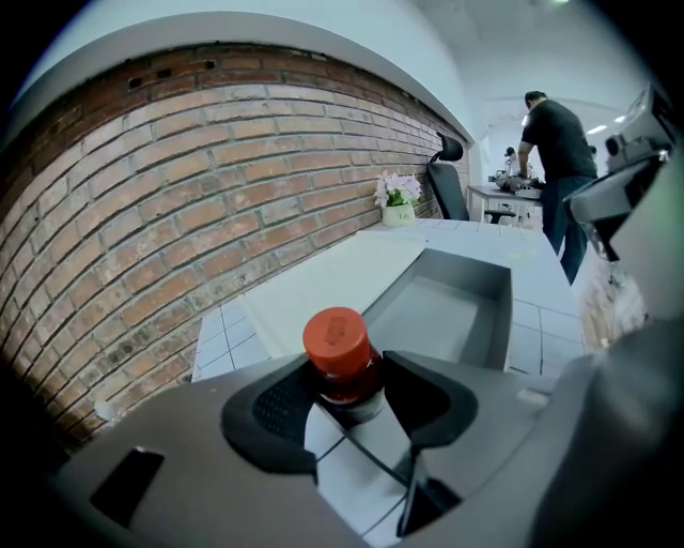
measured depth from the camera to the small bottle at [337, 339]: 6.5 cm
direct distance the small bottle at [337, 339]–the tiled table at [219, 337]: 30.4 cm
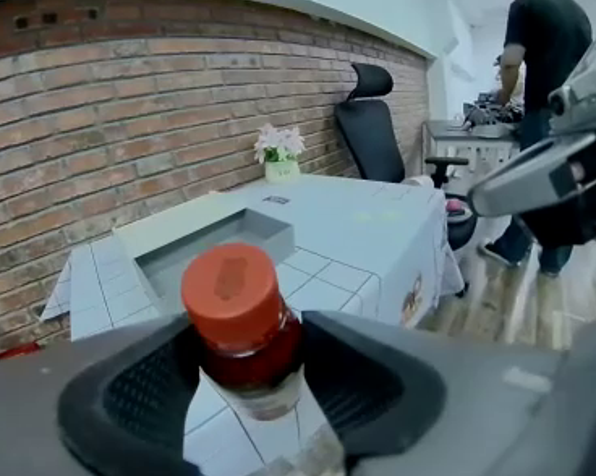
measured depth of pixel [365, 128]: 118.2 cm
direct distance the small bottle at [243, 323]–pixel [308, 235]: 42.8 cm
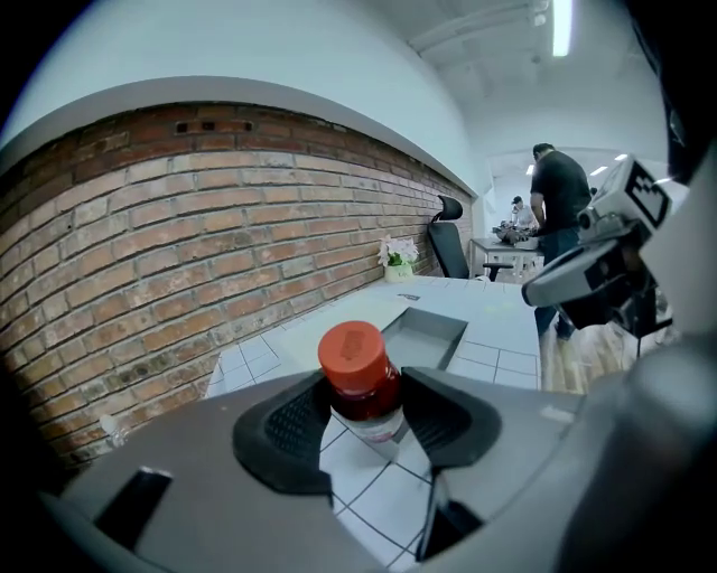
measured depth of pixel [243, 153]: 35.1 cm
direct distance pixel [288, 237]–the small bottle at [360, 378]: 51.7 cm
